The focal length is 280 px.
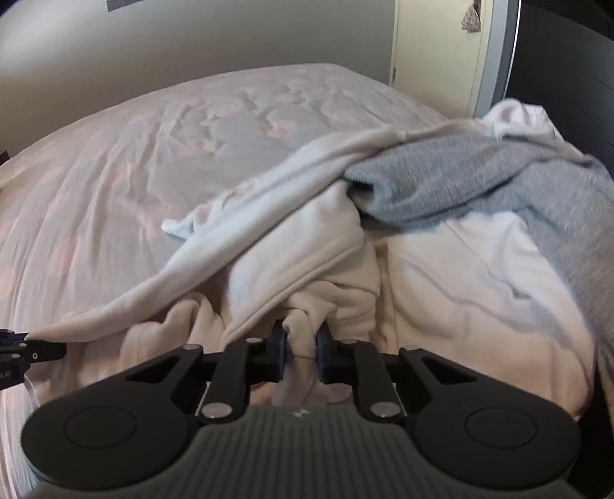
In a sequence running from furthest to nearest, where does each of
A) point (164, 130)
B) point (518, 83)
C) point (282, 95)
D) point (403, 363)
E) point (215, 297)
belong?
point (518, 83) → point (282, 95) → point (164, 130) → point (215, 297) → point (403, 363)

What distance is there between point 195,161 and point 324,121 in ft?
0.95

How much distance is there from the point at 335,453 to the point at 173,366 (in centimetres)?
5.7

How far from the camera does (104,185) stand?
1.402 feet

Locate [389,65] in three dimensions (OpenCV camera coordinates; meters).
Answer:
(0.697, -1.525, 1.859)

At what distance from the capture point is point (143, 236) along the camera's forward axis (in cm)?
33.6

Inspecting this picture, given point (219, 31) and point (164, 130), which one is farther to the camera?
point (219, 31)

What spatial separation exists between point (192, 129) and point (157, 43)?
4.355ft

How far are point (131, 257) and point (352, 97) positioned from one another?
0.70 metres

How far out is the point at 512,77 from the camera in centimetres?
102.2

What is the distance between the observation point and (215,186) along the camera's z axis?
0.41 m

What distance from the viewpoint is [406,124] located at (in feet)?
1.93

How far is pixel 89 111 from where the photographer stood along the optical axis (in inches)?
49.96

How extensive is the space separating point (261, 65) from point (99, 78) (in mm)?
1067

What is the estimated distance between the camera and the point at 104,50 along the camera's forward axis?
105.6 cm

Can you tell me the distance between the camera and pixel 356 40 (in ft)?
5.35

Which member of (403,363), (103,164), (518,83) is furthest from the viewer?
(518,83)

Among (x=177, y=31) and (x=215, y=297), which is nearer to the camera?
(x=215, y=297)

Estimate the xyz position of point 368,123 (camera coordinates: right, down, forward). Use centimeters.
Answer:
(14.5, -29.3, 57.7)

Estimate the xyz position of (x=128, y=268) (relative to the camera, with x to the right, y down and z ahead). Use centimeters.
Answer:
(-21.3, 1.6, 30.2)

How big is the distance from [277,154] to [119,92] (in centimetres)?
160.6

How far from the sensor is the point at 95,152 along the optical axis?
0.55 m
